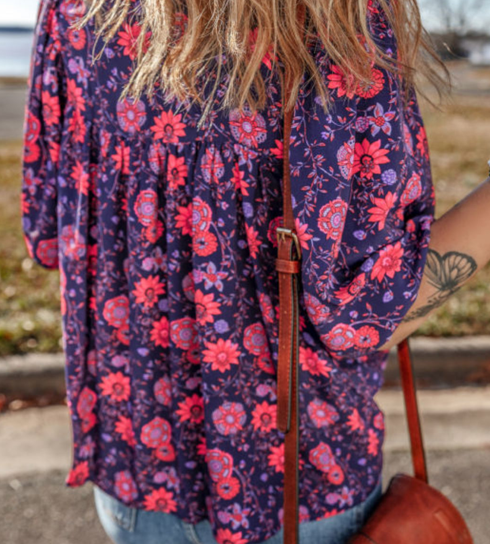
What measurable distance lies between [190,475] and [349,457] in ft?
0.89

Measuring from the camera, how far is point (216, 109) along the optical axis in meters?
0.92

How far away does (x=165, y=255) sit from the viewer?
3.42 feet

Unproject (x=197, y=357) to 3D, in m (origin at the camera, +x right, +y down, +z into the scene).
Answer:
(-0.08, 0.14, 1.08)

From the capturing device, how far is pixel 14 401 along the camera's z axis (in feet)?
9.49

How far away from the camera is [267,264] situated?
99 centimetres

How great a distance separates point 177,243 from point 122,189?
13 cm

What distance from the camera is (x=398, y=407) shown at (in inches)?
113

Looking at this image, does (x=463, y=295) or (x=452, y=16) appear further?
(x=463, y=295)

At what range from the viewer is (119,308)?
110 cm

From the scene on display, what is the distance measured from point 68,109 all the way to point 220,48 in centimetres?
33

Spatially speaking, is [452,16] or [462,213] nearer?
[462,213]

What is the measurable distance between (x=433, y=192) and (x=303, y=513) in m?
0.56

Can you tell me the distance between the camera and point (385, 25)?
866mm

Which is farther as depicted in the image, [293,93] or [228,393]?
[228,393]

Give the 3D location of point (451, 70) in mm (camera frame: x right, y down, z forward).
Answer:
(340, -331, 1075)

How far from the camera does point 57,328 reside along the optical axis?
3.17 metres

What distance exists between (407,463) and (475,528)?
0.36 metres

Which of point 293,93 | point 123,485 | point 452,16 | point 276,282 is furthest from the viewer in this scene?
point 452,16

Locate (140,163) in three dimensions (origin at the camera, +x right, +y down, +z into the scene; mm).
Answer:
(-160, -166, 1002)

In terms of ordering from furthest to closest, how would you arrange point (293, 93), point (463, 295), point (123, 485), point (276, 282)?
point (463, 295), point (123, 485), point (276, 282), point (293, 93)

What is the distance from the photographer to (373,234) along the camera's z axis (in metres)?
0.90

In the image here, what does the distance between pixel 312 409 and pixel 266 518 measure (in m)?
0.20
